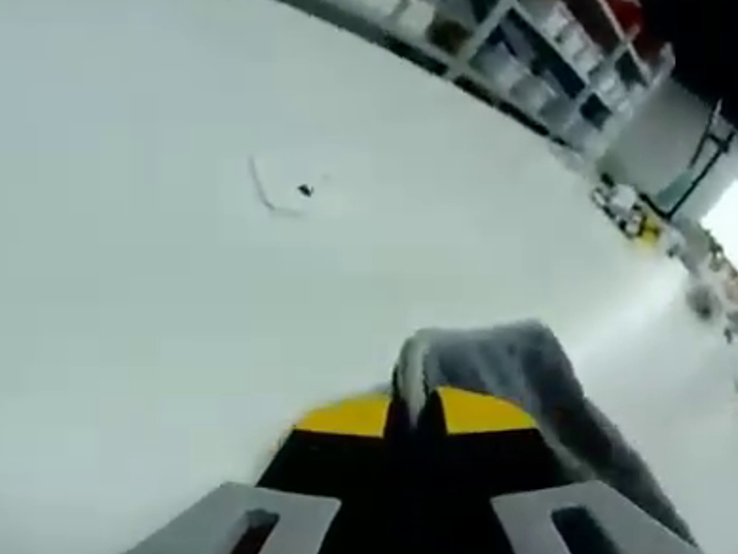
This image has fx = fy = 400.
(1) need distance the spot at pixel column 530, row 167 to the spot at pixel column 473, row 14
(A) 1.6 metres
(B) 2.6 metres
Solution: B
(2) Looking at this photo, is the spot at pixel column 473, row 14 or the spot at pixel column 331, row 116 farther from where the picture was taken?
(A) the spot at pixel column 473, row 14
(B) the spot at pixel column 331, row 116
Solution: A
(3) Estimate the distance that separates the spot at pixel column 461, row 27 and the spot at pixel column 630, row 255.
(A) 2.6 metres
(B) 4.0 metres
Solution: A
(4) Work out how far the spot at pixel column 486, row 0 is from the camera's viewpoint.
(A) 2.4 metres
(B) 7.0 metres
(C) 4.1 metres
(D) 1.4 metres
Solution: A
